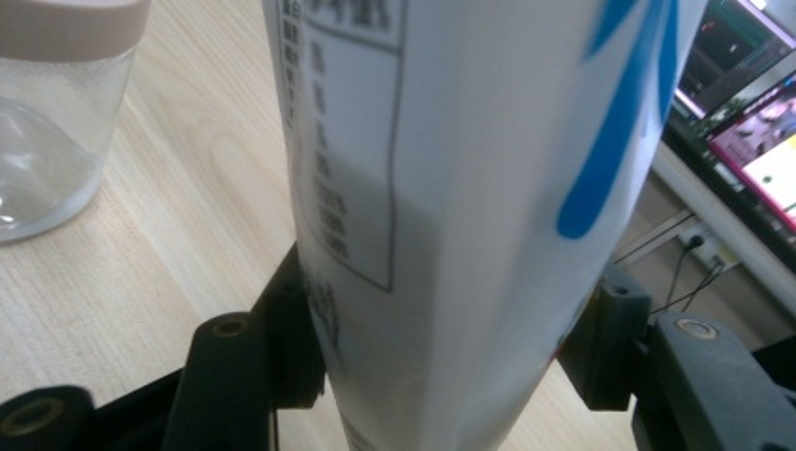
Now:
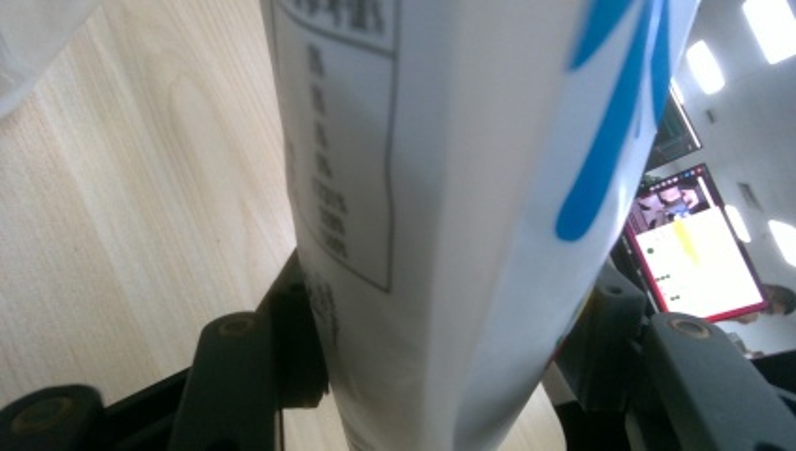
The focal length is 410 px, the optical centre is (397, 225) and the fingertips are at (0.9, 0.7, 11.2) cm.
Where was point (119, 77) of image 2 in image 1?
[167, 152]
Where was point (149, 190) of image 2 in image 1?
[207, 235]
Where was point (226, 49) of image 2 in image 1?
[251, 104]
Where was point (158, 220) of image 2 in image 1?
[220, 258]
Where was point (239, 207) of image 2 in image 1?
[288, 233]
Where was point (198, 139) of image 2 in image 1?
[241, 185]
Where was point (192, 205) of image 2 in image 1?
[247, 241]
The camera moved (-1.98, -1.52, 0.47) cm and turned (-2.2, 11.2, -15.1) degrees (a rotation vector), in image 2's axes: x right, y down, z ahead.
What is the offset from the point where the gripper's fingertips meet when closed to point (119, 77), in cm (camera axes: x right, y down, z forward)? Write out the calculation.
Same point in image 1: (167, 152)
Lens distortion: small
With the camera's turn undone = (167, 152) rotated by (2.2, -11.2, 15.1) degrees = (80, 46)
Disparity in x = 80 − 119 = -39 px
Pixels from centre = 80 − 397 = -317 px
Depth = (focal length × move right − pixels from centre × move ahead) ÷ disparity = (410 × (-1.98) − (-317) × 0.47) ÷ (-39) = (-811.8 − (-148.99)) ÷ (-39) = -662.81 ÷ (-39) = 17.0 cm
Right of the camera ≈ -11.7 cm
Down from the camera ≈ -6.2 cm
Offset = (right, down, depth) − fingertips = (-11.7, -6.2, 17.0) − (0.9, 0.7, 11.2) = (-12.6, -6.9, 5.8) cm
If I closed now, would that point be between the fingertips? no
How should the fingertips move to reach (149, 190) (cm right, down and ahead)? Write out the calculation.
Same point in image 1: (207, 235)
Lens distortion: small
With the camera's turn undone = (207, 235) rotated by (2.2, -11.2, 15.1) degrees = (106, 152)
Disparity in x = 106 − 149 = -43 px
Pixels from centre = 106 − 397 = -291 px
Depth = (focal length × move right − pixels from centre × move ahead) ÷ disparity = (410 × (-1.98) − (-291) × 0.47) ÷ (-43) = (-811.8 − (-136.77)) ÷ (-43) = -675.03 ÷ (-43) = 15.7 cm
Right of the camera = (x − centre x) × depth ÷ focal length = (149 − 397) × 15.7 ÷ 410 = -9.5 cm
Down from the camera = (y − centre y) × depth ÷ focal length = (190 − 225) × 15.7 ÷ 410 = -1.3 cm
Offset = (right, down, depth) − fingertips = (-9.5, -1.3, 15.7) − (0.9, 0.7, 11.2) = (-10.4, -2.0, 4.5) cm
If I closed now, would that point be between the fingertips? no
